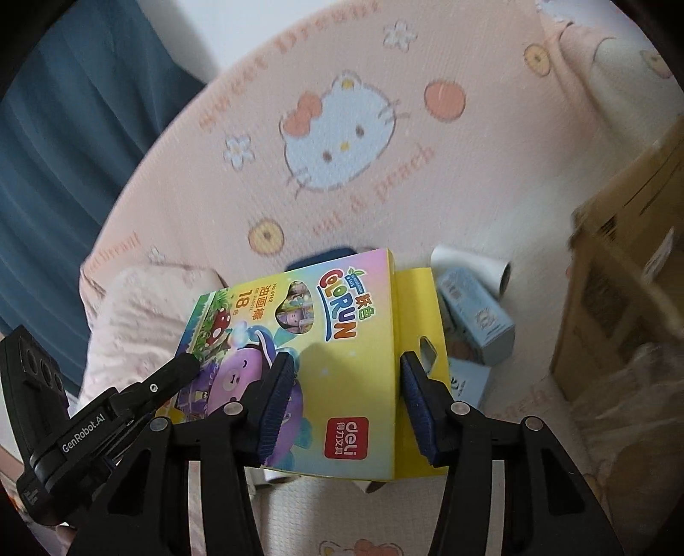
I'm trying to figure out if pixel [534, 123] or the pale blue carton at pixel [475, 316] is closer to the camera. Which?
[A] pixel [534, 123]
[B] the pale blue carton at pixel [475, 316]
[B] the pale blue carton at pixel [475, 316]
How far into the scene is pixel [405, 253], counting from the camera?
[A] 16.8 cm
[B] 77.8 cm
[C] 36.2 cm
[C] 36.2 cm
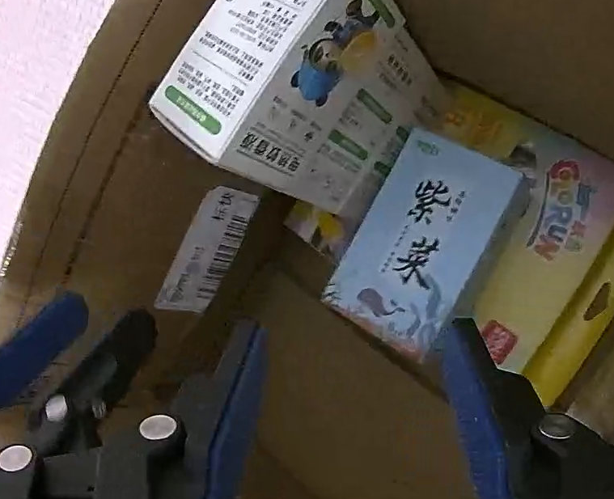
I'm trying to figure out if pixel [530, 459] or the seaweed box at pixel [429, 246] is closer to the camera. Which?
[A] the seaweed box at pixel [429, 246]
[B] pixel [530, 459]
[B] pixel [530, 459]
How far into the scene is pixel [376, 482], counting from the camera?
[A] 29.7 cm
[B] 15.0 cm
[A] 29.7 cm
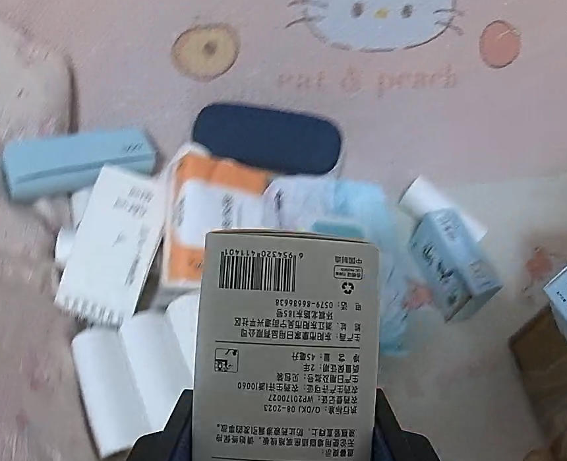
I'm trying to figure out if pixel [273, 305] or pixel [186, 181] is closer to the camera. Which?
[A] pixel [273, 305]
[B] pixel [186, 181]
[A] pixel [273, 305]
How far into the scene is the grey carton at pixel [287, 385], counting from the camera?
[A] 9.8 cm
[B] 21.3 cm
[C] 4.5 cm
[D] 2.1 cm
[A] 9.8 cm
